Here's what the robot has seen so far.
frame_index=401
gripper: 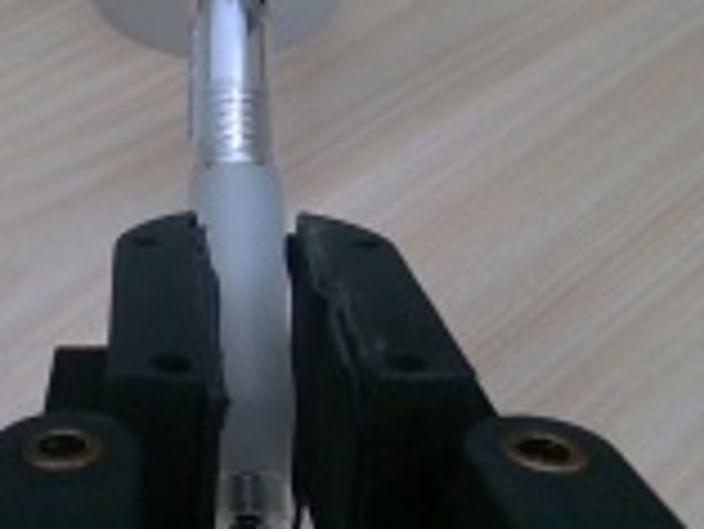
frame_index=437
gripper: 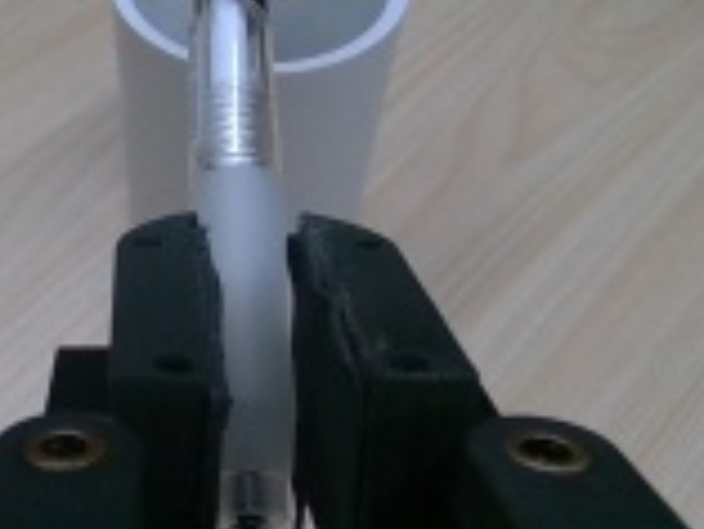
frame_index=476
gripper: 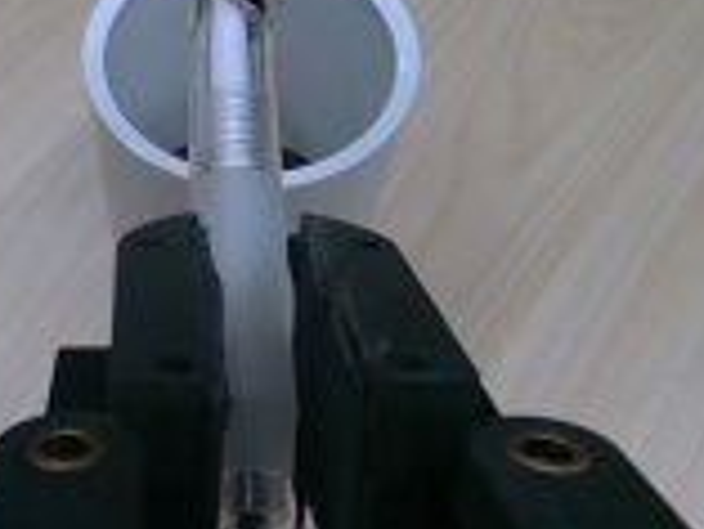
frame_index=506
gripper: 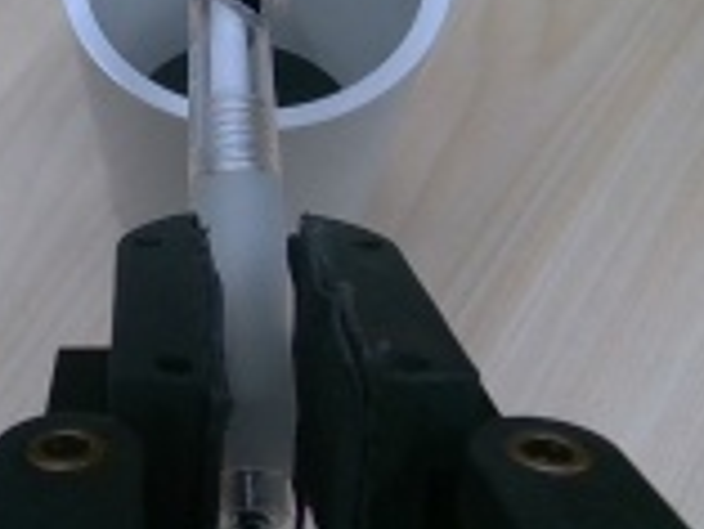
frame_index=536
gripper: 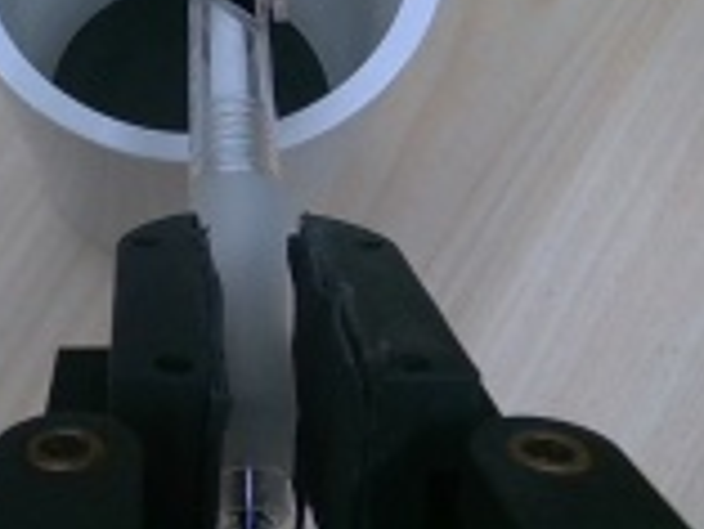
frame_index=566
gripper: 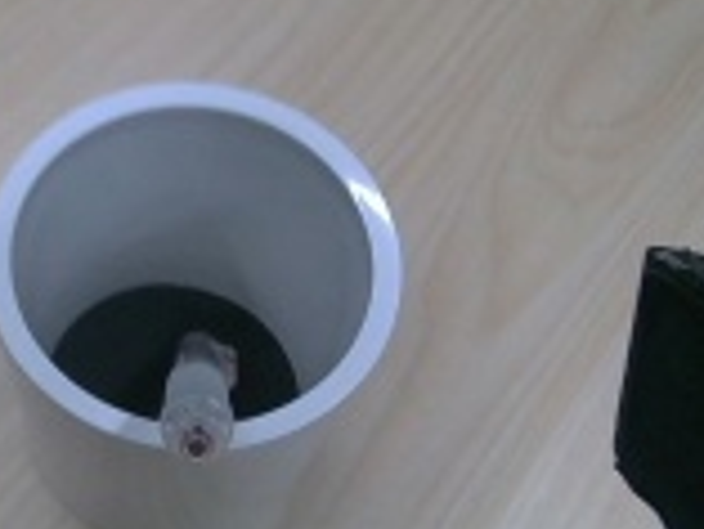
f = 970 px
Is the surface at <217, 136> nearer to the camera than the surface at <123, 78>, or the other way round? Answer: surface at <217, 136>
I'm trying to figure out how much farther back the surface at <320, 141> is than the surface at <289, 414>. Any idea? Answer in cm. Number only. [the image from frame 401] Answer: 18.5
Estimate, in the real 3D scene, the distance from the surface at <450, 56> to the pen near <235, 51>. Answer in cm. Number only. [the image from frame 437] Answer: 29.9
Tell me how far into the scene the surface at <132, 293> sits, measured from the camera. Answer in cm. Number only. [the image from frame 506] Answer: 8.9
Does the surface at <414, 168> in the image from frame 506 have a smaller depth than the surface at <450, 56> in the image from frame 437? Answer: Yes
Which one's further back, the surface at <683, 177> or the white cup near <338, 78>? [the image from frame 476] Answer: surface at <683, 177>
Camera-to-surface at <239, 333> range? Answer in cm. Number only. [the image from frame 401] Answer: 9.8
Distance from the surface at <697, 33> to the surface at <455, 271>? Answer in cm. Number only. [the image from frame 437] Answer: 17.8
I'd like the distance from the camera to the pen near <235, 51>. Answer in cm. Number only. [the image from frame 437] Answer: 12.6
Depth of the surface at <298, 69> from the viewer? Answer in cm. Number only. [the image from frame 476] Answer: 30.2
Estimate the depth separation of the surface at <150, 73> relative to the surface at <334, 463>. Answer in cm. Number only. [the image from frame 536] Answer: 15.1
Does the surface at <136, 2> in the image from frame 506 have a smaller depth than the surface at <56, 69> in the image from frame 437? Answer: Yes
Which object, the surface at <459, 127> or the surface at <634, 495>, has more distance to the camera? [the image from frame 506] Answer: surface at <459, 127>
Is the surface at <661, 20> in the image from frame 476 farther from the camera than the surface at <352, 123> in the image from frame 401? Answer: Yes
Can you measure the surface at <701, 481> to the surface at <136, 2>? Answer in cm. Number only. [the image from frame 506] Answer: 19.8
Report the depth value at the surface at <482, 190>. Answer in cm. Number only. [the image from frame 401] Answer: 28.0
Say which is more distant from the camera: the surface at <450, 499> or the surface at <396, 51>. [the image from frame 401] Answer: surface at <396, 51>
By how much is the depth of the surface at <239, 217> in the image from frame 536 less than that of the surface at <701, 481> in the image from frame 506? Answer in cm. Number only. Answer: 17.5
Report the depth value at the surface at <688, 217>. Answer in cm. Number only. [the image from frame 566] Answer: 35.3
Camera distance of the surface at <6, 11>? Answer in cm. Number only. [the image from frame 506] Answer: 30.5
